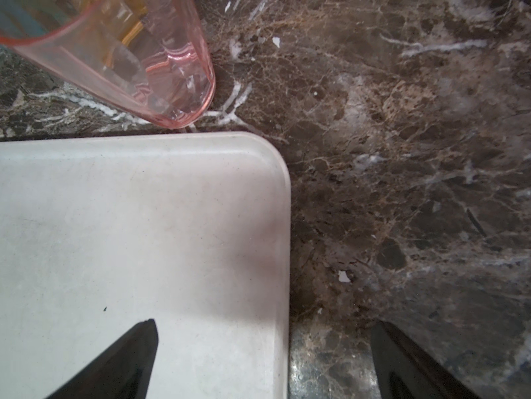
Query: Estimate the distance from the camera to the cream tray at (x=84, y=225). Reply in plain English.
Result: That's 169 millimetres.
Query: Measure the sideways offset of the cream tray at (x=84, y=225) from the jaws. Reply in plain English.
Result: Approximately 136 millimetres left.
